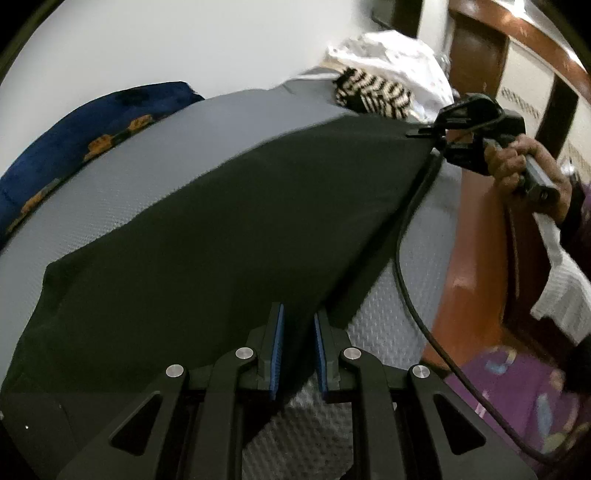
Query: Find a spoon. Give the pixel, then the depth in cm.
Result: not in frame
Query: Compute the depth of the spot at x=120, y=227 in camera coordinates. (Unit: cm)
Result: roughly 17.3 centimetres
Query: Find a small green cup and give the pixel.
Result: can't see any small green cup
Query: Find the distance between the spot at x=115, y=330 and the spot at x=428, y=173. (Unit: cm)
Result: roughly 37.0 centimetres
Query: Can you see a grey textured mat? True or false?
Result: true
